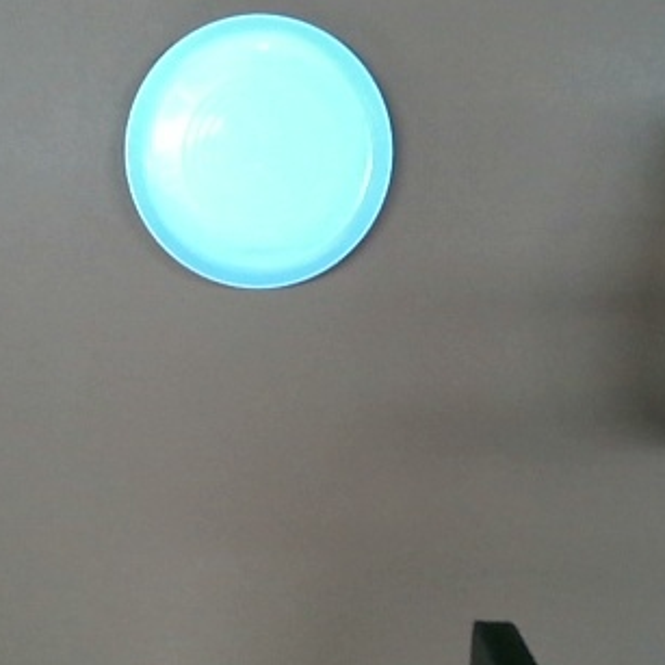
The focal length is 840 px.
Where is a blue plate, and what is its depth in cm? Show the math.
Pixel: (256, 141)
Edges: (258, 16), (258, 287)
Size in pixels = 287 - 16 = 271 px
Actual size ≈ 18.5 cm
Depth = focal length × actual size / size in pixels = 840 × 18.5 / 271 = 57.3 cm
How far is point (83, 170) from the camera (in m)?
0.61
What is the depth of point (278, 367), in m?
0.63
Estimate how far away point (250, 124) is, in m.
0.59
